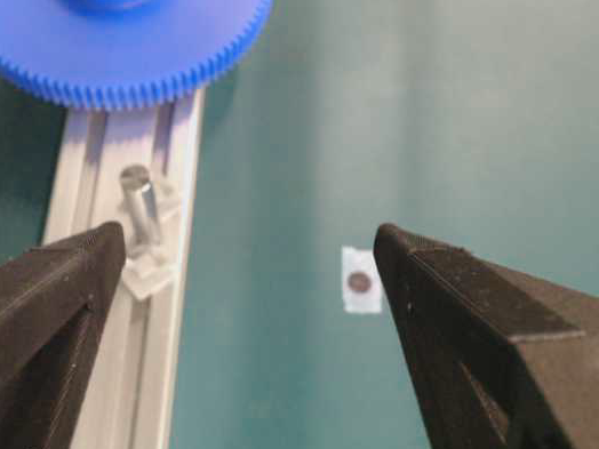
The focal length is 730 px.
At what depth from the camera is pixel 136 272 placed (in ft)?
1.033

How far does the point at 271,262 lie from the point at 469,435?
235mm

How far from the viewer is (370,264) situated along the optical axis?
14.14 inches

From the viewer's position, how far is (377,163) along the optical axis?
38.3cm

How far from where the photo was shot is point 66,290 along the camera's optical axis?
0.129m

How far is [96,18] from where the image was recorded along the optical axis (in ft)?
1.091

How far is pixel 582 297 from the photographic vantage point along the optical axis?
11.1 centimetres

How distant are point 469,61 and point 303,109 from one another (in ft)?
0.336

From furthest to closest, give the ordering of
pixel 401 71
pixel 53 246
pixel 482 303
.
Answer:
pixel 401 71, pixel 53 246, pixel 482 303

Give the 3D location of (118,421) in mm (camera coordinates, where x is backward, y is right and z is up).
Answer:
(-301, -75, -82)

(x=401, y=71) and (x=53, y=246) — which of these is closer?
(x=53, y=246)

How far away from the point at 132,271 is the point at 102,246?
0.171 metres

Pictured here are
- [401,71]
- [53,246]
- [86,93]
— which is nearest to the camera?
[53,246]

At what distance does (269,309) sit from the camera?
34.6 centimetres

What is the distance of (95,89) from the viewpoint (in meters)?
0.324

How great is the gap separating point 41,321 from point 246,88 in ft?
0.961

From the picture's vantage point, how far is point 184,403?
12.83 inches

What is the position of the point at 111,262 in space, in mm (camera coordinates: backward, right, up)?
(-156, -41, -8)

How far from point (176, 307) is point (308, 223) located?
82mm

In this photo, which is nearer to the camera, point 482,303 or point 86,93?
point 482,303

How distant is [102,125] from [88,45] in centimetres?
4.1

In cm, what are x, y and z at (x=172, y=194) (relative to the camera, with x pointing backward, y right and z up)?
(-33.1, -5.8, 1.4)
